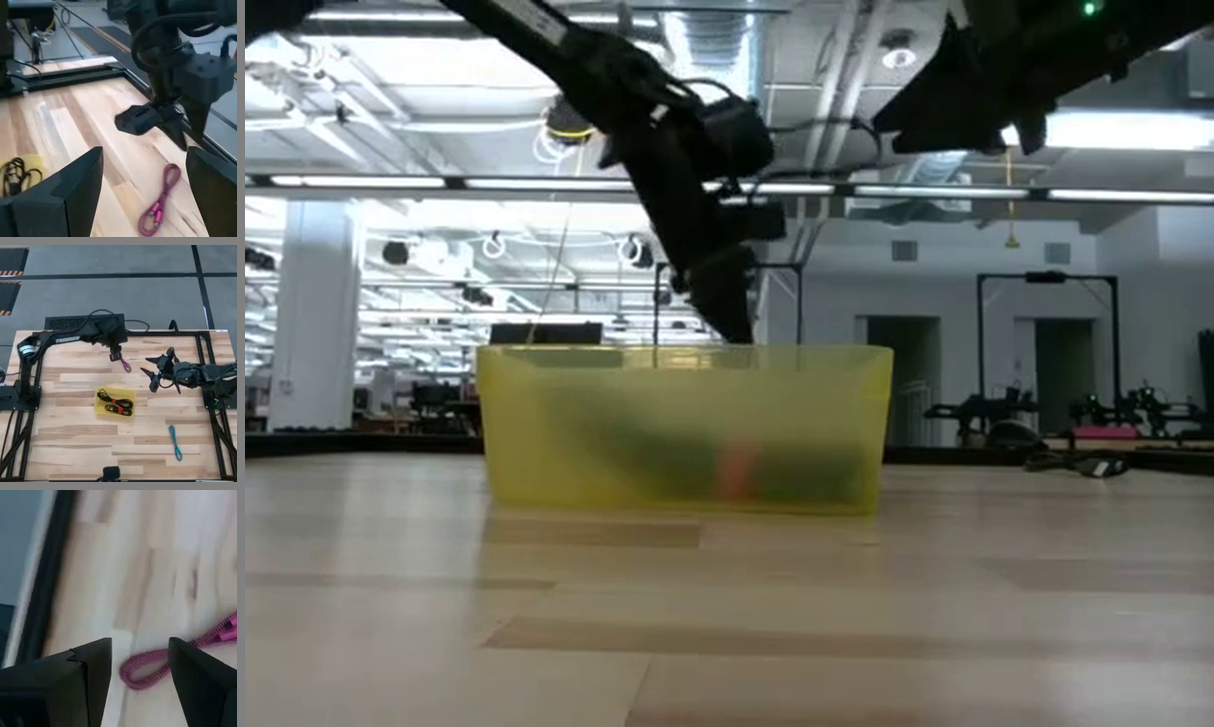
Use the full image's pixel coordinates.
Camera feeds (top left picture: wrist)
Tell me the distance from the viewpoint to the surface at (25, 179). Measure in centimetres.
I'd say 33.6 centimetres.
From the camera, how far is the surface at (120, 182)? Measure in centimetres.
Maybe 38.0 centimetres.
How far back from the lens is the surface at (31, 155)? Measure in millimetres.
Somewhere near 416 millimetres.
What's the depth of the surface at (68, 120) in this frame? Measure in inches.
Roughly 20.1 inches.
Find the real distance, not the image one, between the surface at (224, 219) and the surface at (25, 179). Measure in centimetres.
Around 32.7 centimetres.
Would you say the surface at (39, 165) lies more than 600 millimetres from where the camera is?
No.
